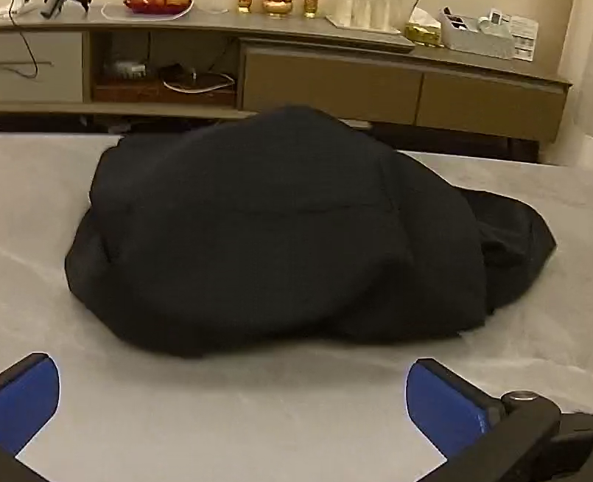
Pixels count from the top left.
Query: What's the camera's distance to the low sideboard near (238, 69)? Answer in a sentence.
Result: The range from the camera to the low sideboard near (238, 69) is 64.1 in.
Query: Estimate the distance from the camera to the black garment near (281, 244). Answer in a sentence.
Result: The camera is separated from the black garment near (281, 244) by 15.1 in.
